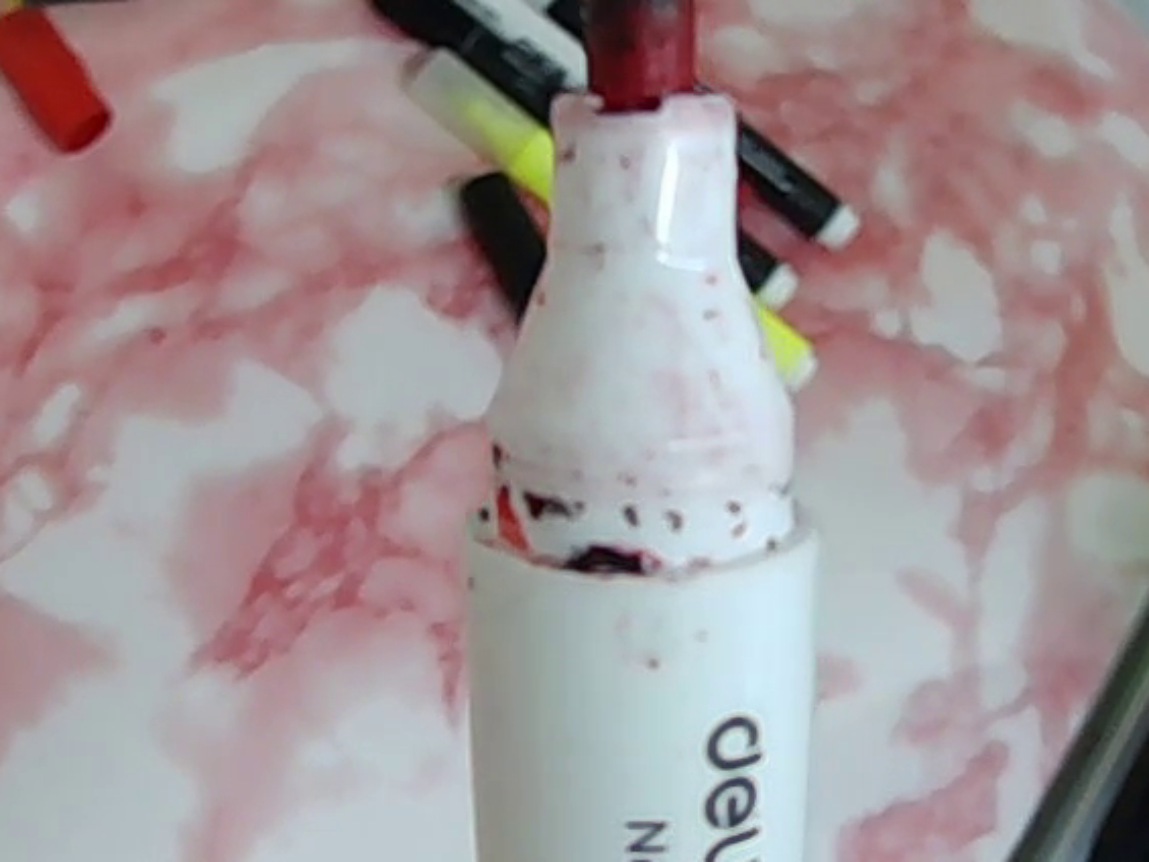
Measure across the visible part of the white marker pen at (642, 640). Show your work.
Real size ≈ 1.5 cm
Edge pixels: (466, 635), (811, 645)
Size in pixels = √((811 − 466)² + (645 − 635)²) = 345 px
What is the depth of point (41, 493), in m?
0.269
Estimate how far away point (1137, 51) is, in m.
0.588
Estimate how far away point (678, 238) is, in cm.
5.7
